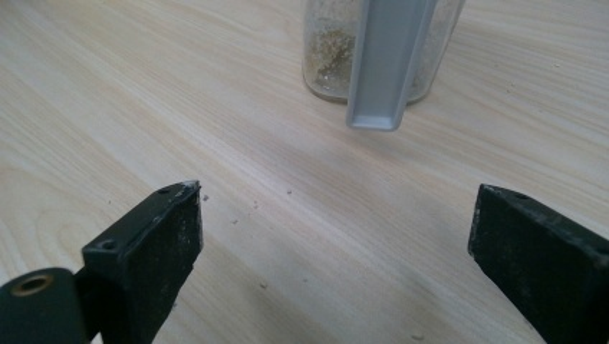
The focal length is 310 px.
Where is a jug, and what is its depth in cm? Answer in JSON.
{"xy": [375, 39], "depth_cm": 10.5}
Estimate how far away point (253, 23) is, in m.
0.22
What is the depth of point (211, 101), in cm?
17.5
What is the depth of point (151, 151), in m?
0.15
